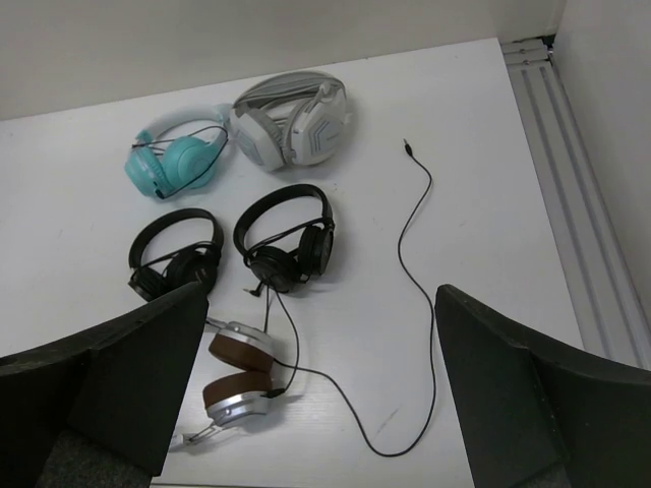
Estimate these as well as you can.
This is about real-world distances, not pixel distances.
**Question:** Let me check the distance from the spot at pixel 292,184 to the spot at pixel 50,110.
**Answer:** 0.63 m

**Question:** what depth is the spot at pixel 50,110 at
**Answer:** 0.87 m

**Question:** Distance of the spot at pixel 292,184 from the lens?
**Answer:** 0.64 m

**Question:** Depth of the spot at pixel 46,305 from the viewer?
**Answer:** 0.63 m

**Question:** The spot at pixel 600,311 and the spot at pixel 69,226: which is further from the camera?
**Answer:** The spot at pixel 69,226

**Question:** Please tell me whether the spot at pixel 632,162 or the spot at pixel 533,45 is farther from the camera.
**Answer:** The spot at pixel 533,45

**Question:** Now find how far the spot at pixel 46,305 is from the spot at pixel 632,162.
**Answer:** 0.87 m

